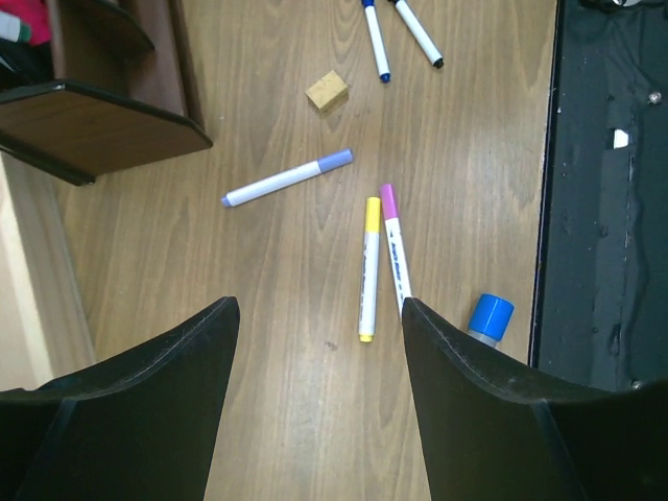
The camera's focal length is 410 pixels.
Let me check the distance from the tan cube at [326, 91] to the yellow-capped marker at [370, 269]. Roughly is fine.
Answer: 16 cm.
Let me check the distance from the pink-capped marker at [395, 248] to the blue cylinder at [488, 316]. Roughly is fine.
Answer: 9 cm.
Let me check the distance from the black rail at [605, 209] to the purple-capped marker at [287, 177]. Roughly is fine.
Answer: 27 cm.
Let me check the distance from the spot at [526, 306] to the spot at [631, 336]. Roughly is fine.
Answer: 8 cm.
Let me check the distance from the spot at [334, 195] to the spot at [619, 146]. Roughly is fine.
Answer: 24 cm.
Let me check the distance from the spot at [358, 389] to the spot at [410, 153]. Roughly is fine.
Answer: 21 cm.
